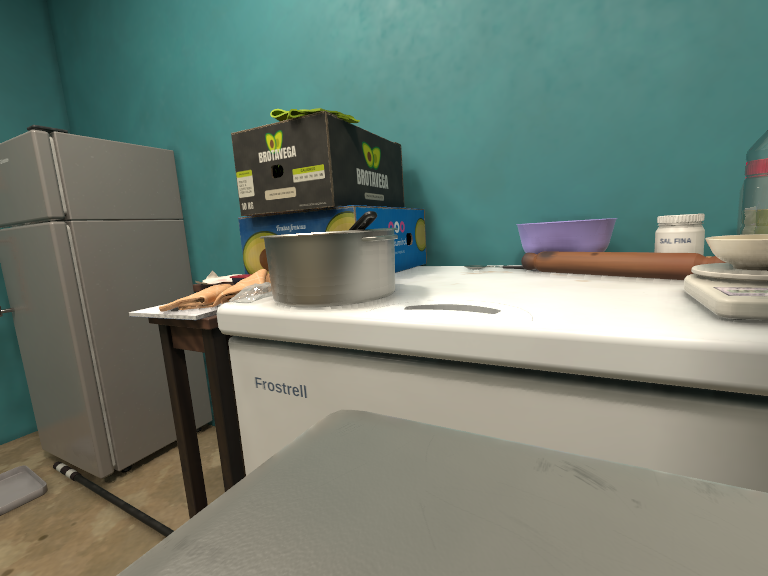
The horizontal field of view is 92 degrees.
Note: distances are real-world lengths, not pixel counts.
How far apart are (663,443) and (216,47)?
188.9 cm

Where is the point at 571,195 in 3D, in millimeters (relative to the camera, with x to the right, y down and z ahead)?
(512, -253, 1014)

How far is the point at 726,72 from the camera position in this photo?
0.831m

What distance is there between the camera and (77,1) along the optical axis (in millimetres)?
1911

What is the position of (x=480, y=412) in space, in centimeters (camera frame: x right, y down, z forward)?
(13.0, 16.7, 49.9)

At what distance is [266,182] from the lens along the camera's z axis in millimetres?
900

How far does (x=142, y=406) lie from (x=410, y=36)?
71.00 inches

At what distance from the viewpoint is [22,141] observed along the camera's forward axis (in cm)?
134.0

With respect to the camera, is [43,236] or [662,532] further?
[43,236]

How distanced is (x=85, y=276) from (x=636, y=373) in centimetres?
177.8

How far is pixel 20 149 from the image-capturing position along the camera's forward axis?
4.455 ft

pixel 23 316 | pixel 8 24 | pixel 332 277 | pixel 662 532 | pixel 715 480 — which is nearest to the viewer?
pixel 662 532

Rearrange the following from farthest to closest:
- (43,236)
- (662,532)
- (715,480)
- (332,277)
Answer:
(43,236) > (332,277) > (715,480) > (662,532)

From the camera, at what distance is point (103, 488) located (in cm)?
151.6

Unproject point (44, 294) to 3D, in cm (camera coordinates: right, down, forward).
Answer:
(-134.1, 2.6, 146.6)

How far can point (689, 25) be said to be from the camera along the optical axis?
847 mm

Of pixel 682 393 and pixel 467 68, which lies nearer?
pixel 682 393

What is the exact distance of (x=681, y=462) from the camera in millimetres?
399

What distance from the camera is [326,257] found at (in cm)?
58.6

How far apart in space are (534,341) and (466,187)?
808 millimetres

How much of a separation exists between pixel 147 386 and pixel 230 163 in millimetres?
1054

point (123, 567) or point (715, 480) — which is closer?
point (715, 480)

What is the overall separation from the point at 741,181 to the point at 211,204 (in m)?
1.818
